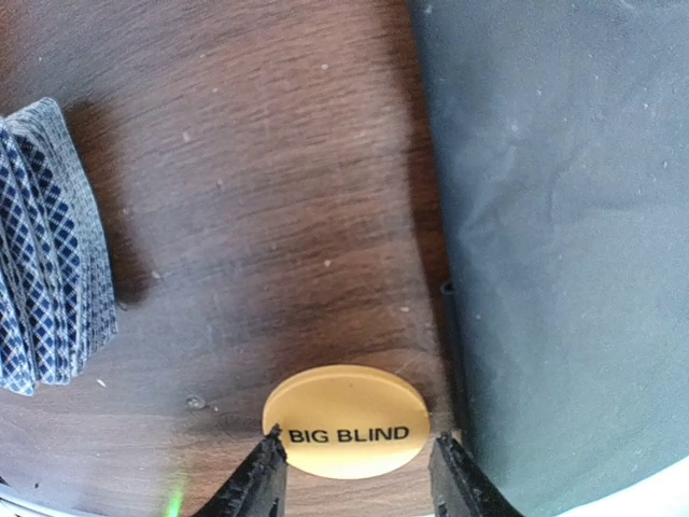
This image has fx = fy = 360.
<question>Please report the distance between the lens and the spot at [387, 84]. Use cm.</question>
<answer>I'd say 6.2 cm.</answer>
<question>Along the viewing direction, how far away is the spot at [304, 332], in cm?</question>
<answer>It's roughly 8.5 cm from the lens.</answer>
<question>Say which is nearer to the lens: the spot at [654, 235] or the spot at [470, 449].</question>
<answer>The spot at [654, 235], it seems.</answer>
